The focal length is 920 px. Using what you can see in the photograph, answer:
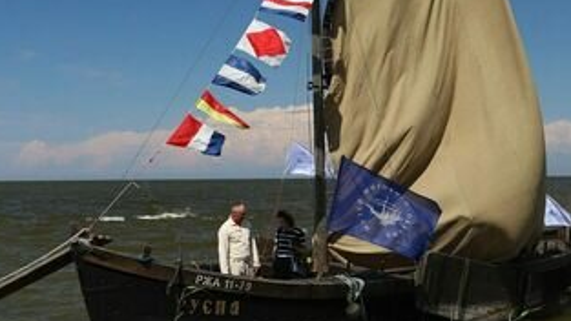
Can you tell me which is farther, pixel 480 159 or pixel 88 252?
pixel 480 159

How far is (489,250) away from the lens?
16.1 meters

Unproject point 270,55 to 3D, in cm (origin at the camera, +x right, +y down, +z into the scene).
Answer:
(-23, -159, 1405)

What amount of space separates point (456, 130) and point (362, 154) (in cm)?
183

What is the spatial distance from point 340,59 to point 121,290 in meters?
6.00

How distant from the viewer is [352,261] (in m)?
15.1

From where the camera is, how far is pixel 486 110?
643 inches

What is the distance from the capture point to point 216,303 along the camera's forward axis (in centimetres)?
1230

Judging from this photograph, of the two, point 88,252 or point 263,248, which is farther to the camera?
point 263,248

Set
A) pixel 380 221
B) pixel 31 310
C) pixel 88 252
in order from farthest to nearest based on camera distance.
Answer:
pixel 31 310, pixel 380 221, pixel 88 252

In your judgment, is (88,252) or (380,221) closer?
(88,252)

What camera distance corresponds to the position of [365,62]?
15778 millimetres

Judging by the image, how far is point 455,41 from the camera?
16.5 metres

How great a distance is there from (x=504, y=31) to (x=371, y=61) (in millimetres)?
2724

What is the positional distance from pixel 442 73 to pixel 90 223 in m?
7.28

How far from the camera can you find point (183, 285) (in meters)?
12.0

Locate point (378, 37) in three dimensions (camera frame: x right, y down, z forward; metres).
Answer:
(1.55, -2.09, 15.92)

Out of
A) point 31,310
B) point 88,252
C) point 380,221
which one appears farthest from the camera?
point 31,310

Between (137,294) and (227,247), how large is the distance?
5.88ft

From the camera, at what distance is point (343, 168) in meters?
15.0

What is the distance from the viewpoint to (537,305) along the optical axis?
1749cm

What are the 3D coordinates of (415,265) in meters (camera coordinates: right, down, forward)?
(2.02, 1.66, 15.06)

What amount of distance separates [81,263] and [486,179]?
7367 mm
